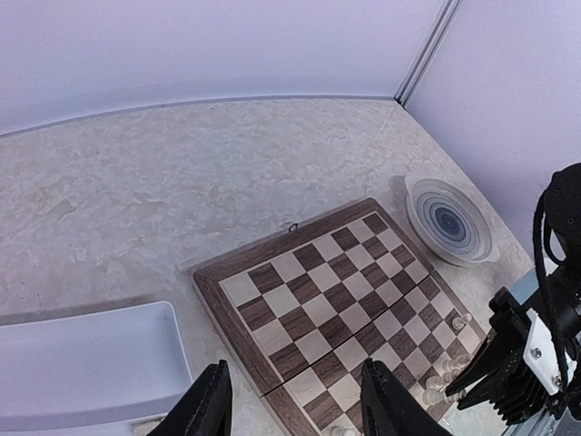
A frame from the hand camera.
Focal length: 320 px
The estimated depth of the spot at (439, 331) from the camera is 14 inches.
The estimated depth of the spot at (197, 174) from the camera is 17 inches.
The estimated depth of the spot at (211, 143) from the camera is 19 inches.
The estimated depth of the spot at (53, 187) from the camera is 14 inches.
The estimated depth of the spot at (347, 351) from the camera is 12 inches.
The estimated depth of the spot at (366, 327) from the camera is 13 inches.
